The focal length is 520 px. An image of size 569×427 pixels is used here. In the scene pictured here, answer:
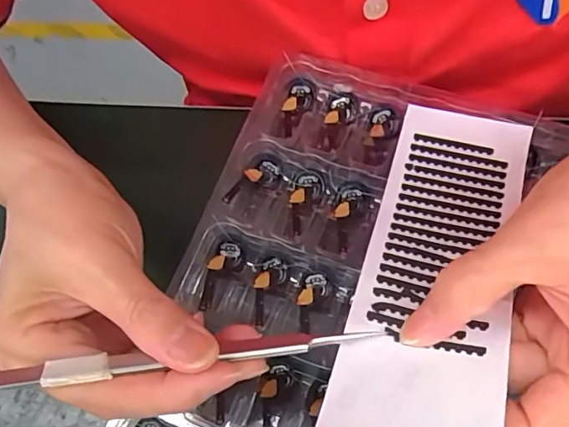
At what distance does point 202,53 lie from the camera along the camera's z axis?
0.32 meters

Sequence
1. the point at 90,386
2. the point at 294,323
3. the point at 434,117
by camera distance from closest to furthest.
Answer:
the point at 90,386 → the point at 294,323 → the point at 434,117

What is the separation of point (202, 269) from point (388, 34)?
0.15 metres

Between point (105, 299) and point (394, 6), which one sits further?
point (394, 6)

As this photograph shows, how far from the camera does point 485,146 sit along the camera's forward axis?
10.42 inches

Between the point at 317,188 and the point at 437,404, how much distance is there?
0.14 m

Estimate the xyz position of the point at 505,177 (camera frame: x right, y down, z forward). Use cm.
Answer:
(10.5, -1.5, 25.3)

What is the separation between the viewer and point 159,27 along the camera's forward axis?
315 millimetres

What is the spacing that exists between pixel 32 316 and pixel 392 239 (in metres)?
0.15

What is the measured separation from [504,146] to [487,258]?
0.343 feet

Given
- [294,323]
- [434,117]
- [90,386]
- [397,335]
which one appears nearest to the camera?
[90,386]

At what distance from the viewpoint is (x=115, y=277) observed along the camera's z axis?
0.586ft

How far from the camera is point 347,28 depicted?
27.9 cm

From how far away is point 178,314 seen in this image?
6.94 inches

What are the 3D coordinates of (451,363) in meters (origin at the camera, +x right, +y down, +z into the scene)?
(0.062, 0.056, 0.186)

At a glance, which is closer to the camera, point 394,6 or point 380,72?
point 394,6

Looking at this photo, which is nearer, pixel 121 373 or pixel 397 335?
pixel 121 373

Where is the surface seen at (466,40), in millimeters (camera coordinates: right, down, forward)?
(90, -82, 275)

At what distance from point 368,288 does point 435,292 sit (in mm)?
32

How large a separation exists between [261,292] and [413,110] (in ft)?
0.39

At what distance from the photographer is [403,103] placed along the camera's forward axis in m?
0.29

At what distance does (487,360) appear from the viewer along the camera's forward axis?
0.603ft

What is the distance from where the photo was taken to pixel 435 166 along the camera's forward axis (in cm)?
26.1
